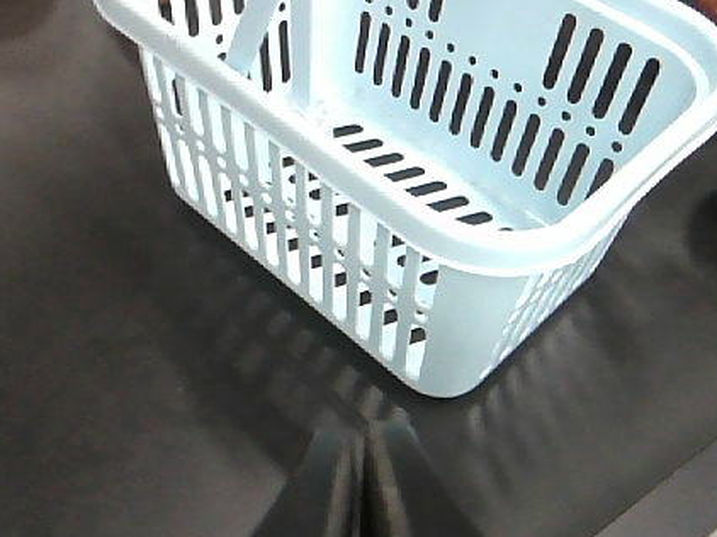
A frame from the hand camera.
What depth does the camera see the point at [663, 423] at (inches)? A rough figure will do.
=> 17 in
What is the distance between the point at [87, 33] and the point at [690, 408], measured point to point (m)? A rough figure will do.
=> 0.47 m
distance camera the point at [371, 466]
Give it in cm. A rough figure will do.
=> 10 cm
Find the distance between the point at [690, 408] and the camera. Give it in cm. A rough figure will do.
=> 43 cm
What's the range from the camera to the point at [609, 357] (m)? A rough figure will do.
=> 0.45 m
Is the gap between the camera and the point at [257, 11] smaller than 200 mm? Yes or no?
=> no
